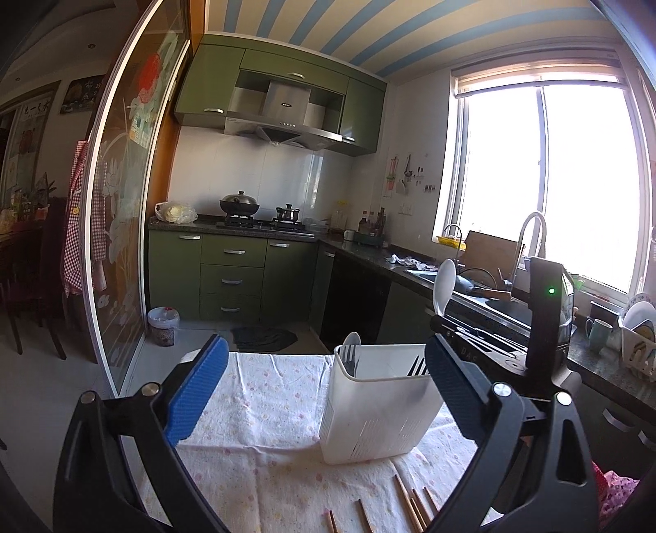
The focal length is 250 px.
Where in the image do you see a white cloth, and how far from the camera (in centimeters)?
[271, 414], 32.9 centimeters

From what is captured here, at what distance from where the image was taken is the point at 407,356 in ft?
0.949

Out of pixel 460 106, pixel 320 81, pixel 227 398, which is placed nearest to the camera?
pixel 227 398

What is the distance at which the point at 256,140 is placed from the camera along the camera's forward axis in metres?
2.039

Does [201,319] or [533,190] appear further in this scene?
[201,319]

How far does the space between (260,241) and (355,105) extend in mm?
1464

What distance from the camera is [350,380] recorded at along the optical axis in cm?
21.1

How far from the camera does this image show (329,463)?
0.822ft

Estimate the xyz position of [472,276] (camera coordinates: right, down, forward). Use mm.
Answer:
(790, 43, 1194)

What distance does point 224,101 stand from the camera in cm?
150.3

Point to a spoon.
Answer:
(353, 338)

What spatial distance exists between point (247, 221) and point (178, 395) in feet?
6.514

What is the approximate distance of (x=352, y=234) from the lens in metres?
2.095

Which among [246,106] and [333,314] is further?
[246,106]

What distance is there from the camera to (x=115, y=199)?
33.66 inches

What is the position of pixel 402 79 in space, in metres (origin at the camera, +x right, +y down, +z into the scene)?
(0.712, -1.769, 1.793)

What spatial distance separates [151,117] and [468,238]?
207.4cm

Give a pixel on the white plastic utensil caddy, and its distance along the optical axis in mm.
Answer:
(379, 414), 231 mm

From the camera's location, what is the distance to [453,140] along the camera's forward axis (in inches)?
58.88

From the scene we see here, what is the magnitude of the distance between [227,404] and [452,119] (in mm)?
2033
